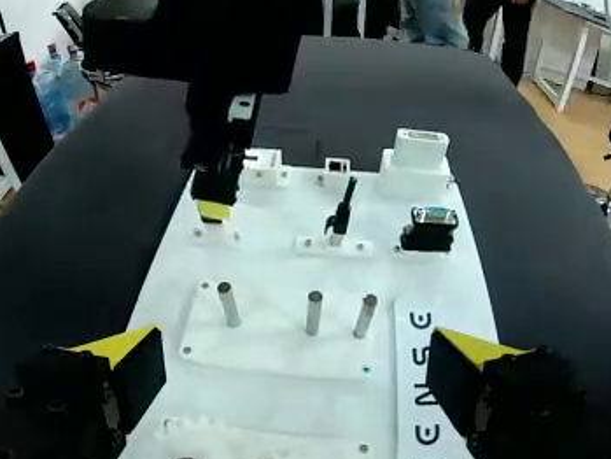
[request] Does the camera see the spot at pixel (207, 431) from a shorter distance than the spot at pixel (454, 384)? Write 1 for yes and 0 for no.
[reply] 0
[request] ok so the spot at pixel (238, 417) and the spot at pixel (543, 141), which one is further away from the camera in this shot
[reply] The spot at pixel (543, 141).
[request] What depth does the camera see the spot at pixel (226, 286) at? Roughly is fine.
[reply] 206 millimeters.
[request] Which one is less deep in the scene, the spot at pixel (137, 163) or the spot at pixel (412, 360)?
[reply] The spot at pixel (412, 360).
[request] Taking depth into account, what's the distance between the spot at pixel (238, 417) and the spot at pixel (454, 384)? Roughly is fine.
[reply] 144 millimeters.
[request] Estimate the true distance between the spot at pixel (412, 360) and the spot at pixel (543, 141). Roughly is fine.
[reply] 390 millimeters.
